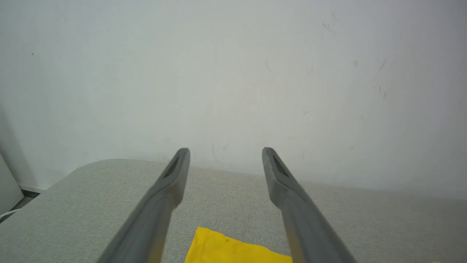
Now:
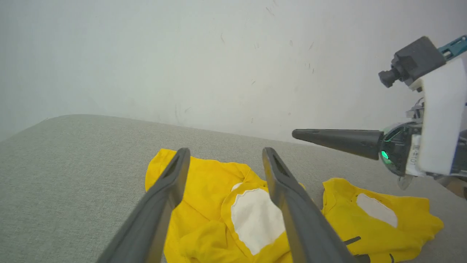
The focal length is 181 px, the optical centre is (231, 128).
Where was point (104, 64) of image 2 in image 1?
[142, 103]
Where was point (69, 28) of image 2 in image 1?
[107, 68]
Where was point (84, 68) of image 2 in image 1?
[122, 108]
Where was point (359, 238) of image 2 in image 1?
out of view
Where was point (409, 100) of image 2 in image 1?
out of view
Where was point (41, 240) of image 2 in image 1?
out of view
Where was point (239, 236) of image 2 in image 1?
out of view
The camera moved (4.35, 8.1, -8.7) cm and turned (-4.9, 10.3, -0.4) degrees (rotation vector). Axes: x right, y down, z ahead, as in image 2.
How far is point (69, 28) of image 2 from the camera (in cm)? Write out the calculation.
In image 1: (107, 68)
Lens distortion: too large to triangulate
Estimated depth: about 48.4 cm
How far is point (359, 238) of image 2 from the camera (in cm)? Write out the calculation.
In image 1: out of view, so can't triangulate
Estimated depth: about 20.0 cm
